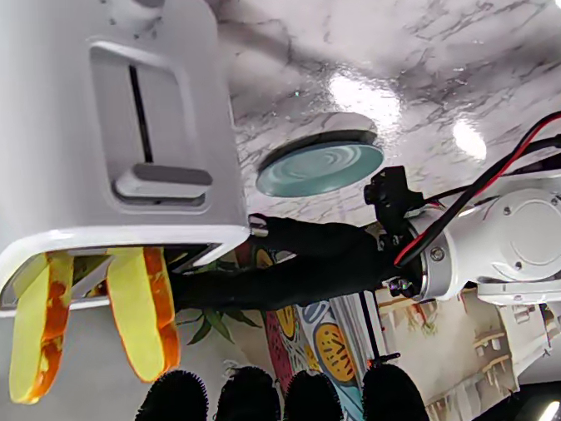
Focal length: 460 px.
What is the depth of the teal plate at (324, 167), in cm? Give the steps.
True size: about 17.7 cm
Opposite edges: (257, 187), (381, 150)
Size in pixels = sqrt((381 - 257)^2 + (187 - 150)^2) = 129 px
Depth = focal length * true size / size in pixels = 460 * 17.7 / 129 = 63.1 cm
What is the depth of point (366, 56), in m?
0.419
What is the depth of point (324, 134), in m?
0.562
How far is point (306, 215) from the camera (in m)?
0.913
